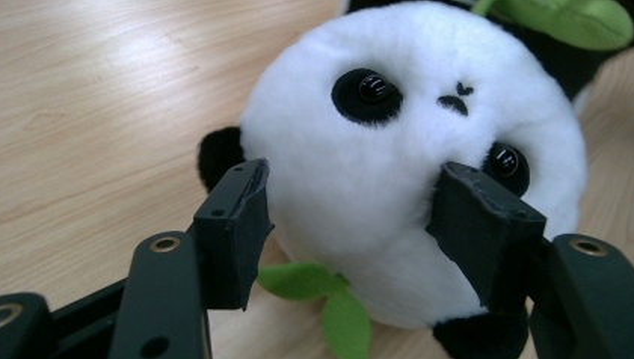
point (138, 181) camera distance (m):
0.182
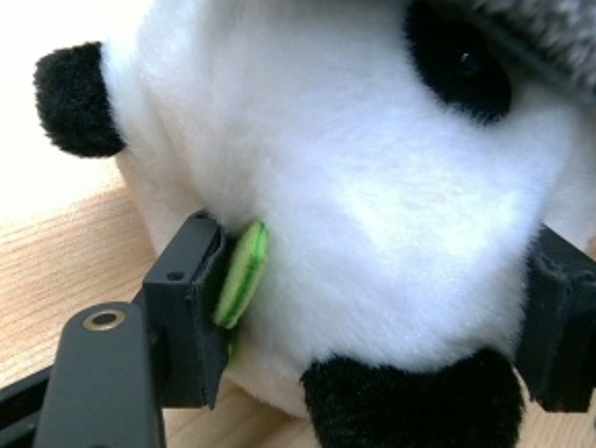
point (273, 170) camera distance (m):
0.085
